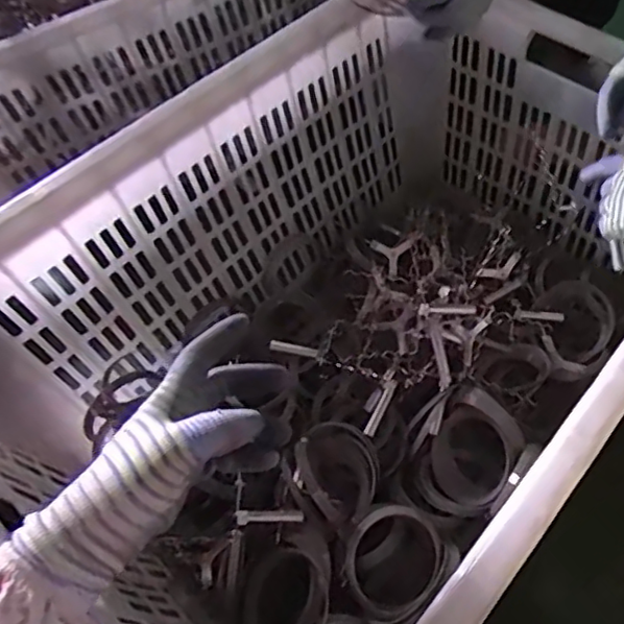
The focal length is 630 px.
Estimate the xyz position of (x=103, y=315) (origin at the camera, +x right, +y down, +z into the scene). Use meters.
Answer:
(-0.241, 0.000, 0.826)

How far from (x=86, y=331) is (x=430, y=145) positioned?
59.2cm

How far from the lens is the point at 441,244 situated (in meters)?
0.959

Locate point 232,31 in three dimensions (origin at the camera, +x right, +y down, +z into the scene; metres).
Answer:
(-0.120, -0.443, 1.000)

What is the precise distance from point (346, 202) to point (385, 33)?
276 millimetres

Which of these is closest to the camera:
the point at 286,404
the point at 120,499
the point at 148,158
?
the point at 120,499

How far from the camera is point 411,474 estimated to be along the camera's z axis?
2.695ft

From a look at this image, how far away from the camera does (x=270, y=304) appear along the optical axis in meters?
1.001

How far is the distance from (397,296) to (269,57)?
0.350 m

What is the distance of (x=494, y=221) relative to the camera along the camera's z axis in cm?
95.1

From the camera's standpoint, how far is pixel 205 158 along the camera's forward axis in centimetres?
78.1

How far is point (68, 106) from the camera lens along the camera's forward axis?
3.183ft

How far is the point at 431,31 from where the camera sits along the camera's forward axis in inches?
27.93

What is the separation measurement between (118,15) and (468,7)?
1.499 feet

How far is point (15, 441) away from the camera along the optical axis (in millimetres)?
809

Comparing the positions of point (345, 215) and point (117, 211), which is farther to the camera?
point (345, 215)

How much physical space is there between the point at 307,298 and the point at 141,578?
46.3cm

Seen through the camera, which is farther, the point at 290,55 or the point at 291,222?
the point at 291,222

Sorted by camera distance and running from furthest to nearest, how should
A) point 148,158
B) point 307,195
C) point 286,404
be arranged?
1. point 307,195
2. point 286,404
3. point 148,158

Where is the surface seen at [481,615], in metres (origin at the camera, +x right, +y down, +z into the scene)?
(0.116, 0.202, 0.425)

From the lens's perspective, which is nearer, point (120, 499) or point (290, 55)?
point (120, 499)

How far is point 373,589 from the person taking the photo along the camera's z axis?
0.771 m

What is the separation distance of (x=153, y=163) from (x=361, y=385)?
40.8 cm
